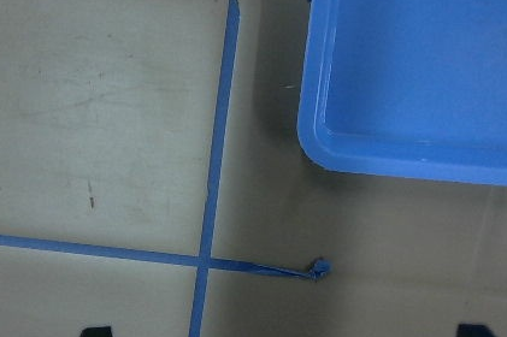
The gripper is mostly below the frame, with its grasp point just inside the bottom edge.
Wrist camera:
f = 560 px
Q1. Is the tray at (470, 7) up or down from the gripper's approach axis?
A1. up

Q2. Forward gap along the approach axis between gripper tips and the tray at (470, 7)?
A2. 11.5 in

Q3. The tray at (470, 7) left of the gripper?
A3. no

